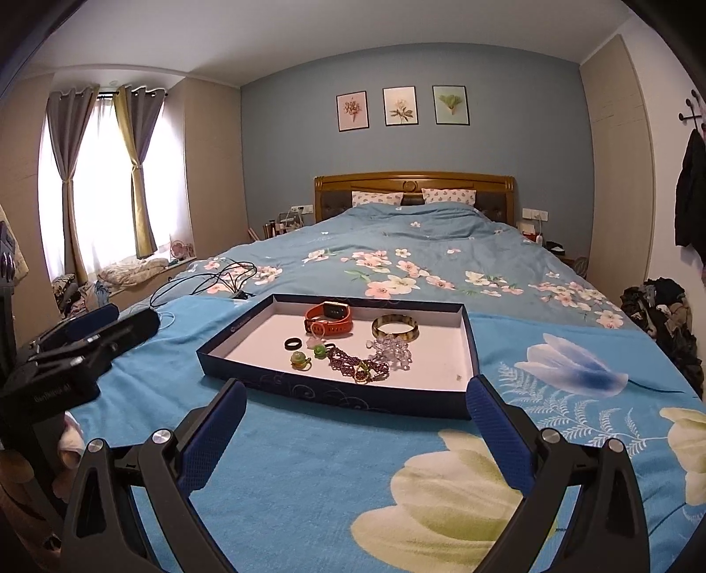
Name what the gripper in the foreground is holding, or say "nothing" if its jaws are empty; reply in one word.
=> Nothing
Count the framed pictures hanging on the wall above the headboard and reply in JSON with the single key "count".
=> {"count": 3}
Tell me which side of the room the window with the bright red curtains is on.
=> Left side, but the curtains are grey and yellowish-green.
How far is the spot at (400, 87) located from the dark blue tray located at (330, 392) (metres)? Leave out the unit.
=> 2.594
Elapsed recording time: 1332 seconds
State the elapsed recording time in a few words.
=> 1332 seconds
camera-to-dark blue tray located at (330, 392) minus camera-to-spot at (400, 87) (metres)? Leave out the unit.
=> -1.575
